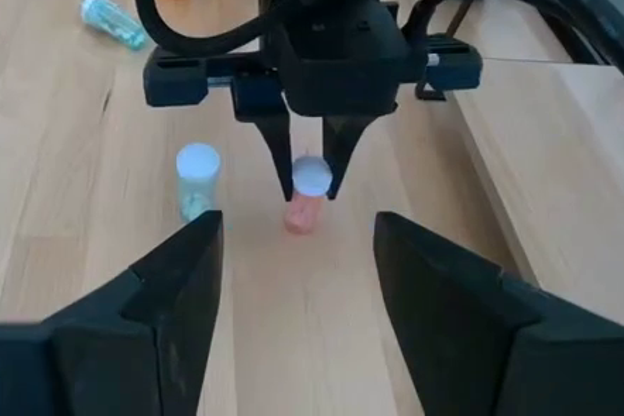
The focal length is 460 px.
Prompt: left or right: which way does the small pink-bodied bottle go to reach the white cap located at (198, 160)?
A) left B) right
Response: A

Prompt: Will moving the gripper forward by 41 cm overshoot the white cap located at (198, 160) at the fingertips?
A) No B) Yes
Response: B

